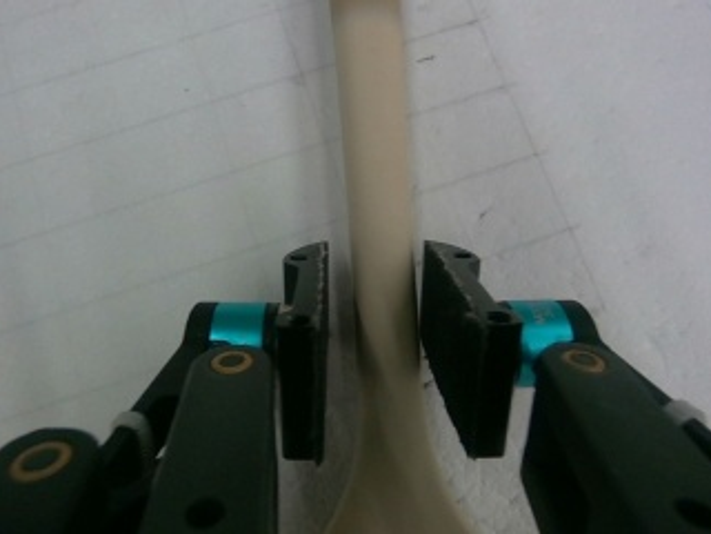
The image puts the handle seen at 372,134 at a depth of 0.112 m.
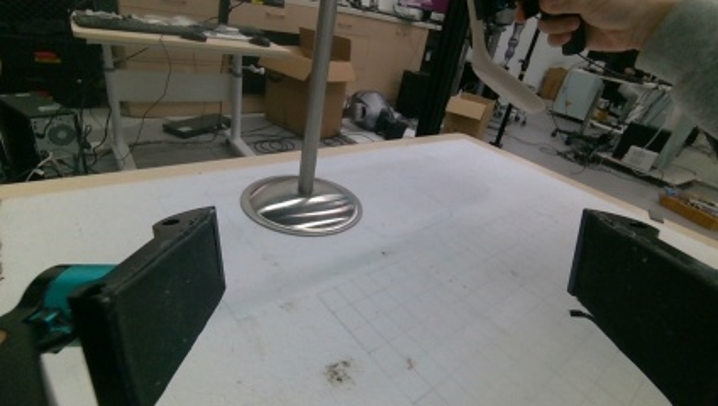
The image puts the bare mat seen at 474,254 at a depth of 0.431 m.
